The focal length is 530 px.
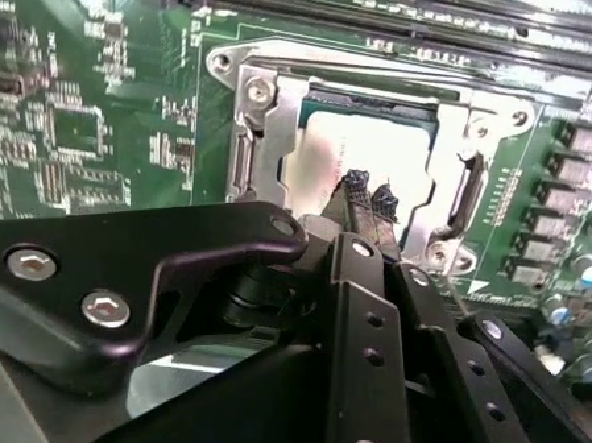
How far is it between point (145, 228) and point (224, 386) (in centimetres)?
3.3

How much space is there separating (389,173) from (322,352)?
96mm

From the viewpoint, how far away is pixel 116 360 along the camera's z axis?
6.8 cm

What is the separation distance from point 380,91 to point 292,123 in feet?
0.093

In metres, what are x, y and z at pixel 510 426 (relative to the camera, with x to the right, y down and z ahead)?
(0.034, 0.032, 0.079)

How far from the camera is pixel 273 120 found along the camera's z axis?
0.162 m

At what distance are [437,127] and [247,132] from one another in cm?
5.9

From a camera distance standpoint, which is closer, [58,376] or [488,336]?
[58,376]

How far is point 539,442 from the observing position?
0.096 m

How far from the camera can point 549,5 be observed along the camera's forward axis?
0.481ft

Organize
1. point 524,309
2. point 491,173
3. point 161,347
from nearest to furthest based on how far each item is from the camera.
point 161,347, point 491,173, point 524,309

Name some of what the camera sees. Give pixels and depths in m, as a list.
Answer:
- cpu cover (269, 119): 0.162 m

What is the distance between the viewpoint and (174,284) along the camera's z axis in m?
0.091

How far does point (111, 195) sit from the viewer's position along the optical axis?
0.185 m

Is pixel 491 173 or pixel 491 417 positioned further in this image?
pixel 491 173

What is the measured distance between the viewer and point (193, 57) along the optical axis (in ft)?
0.528

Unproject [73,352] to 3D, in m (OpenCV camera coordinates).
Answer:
(-0.028, 0.017, 0.066)

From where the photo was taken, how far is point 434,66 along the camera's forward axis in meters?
0.157
